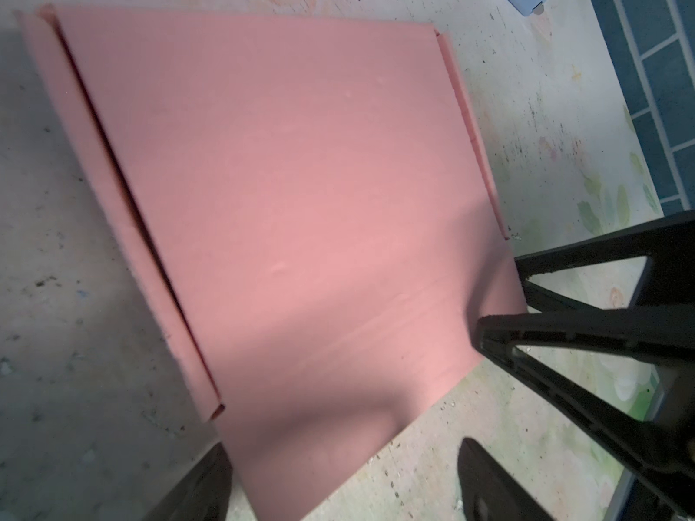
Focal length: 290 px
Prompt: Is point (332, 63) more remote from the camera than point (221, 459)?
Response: yes

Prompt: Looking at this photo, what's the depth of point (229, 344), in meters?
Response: Roughly 0.080 meters from the viewpoint.

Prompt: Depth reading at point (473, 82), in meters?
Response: About 0.238 meters from the camera.

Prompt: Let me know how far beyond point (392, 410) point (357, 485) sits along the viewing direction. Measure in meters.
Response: Point (357, 485) is 0.030 meters farther back.

